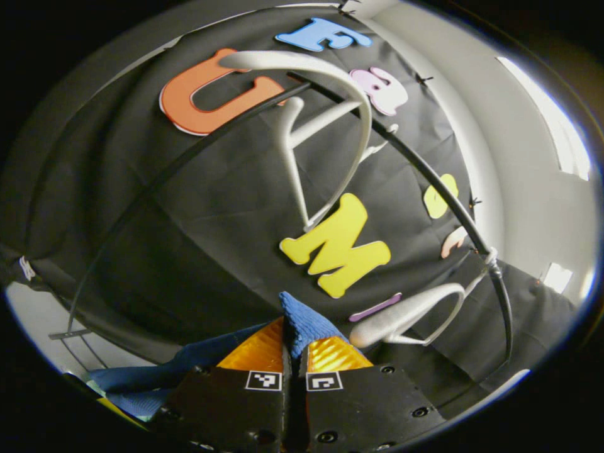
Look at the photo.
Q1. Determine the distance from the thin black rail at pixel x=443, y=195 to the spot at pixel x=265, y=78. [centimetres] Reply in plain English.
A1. About 49.2 centimeters, straight-line.

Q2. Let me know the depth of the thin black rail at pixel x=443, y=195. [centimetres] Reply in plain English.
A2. Its depth is about 20.0 centimeters.

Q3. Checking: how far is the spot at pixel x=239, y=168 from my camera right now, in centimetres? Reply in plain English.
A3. The depth is 43.6 centimeters.

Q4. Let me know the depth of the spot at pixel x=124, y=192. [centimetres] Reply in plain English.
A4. Roughly 35.4 centimeters.

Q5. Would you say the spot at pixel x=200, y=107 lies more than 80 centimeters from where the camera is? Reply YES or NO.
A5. NO

